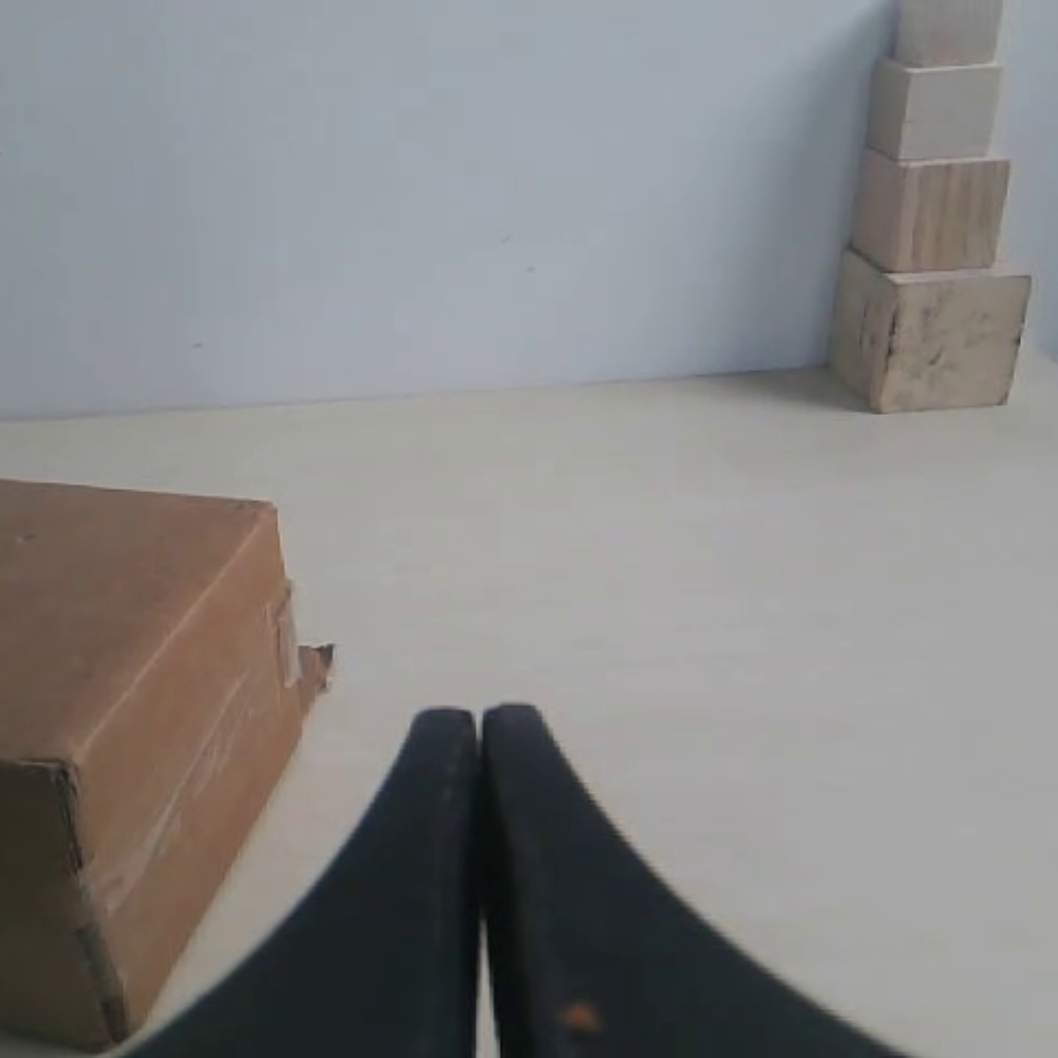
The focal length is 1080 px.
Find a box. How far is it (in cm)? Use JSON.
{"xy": [922, 342], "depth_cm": 60.8}
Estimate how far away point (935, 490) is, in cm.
55.3
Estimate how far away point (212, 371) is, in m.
0.66
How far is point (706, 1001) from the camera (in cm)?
6.5
